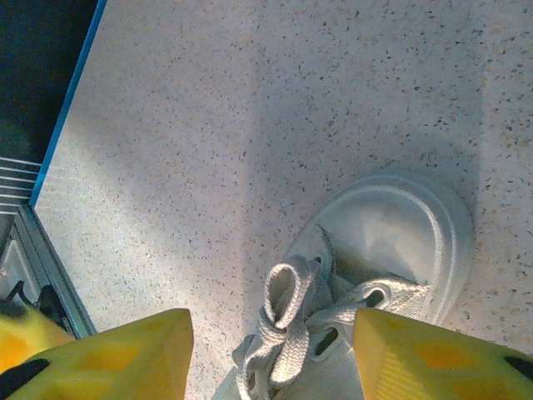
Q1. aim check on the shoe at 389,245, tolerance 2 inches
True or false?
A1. False

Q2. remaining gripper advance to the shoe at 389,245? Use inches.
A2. 2.7

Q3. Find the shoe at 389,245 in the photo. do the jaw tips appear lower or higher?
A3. Lower

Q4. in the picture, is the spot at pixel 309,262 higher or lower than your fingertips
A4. Higher

